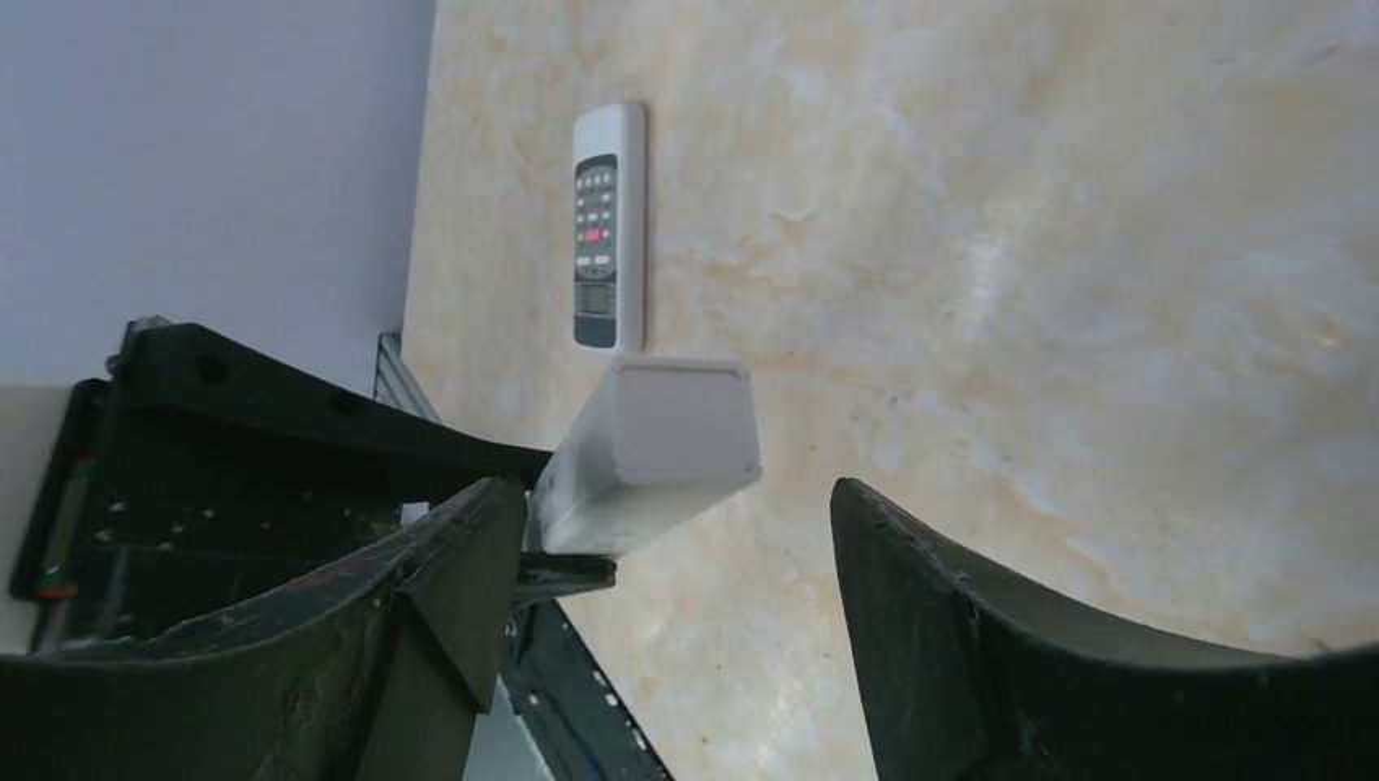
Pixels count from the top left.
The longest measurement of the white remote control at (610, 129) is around 5in.
